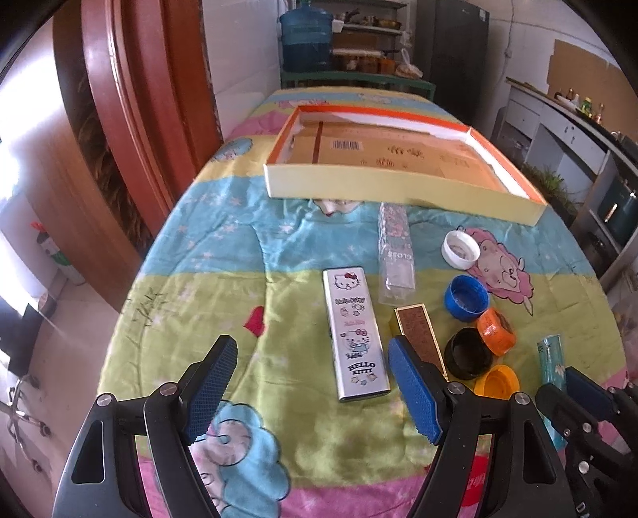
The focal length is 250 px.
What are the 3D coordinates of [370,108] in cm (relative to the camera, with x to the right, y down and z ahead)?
(8.8, -25.7, 31.6)

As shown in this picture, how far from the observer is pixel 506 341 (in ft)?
0.342

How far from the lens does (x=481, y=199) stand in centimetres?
18.4

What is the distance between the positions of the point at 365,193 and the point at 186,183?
0.803 ft

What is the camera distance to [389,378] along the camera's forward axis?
11.6cm

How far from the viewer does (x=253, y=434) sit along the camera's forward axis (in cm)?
9.9

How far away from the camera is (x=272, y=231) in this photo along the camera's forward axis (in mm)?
184

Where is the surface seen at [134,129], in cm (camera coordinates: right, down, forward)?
(-22.2, -17.9, 20.4)

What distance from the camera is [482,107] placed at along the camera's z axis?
1553 millimetres

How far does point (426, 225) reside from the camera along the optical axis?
189 millimetres

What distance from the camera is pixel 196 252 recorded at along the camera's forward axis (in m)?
0.174

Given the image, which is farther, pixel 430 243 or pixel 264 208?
pixel 264 208

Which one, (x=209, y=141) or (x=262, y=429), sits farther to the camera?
(x=209, y=141)

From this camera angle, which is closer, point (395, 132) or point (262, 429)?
point (262, 429)

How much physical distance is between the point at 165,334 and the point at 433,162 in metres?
0.323

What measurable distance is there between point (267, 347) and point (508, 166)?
355 mm

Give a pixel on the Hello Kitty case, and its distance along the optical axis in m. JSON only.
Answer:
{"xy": [352, 334], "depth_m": 0.124}

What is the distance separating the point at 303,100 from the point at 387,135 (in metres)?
0.300
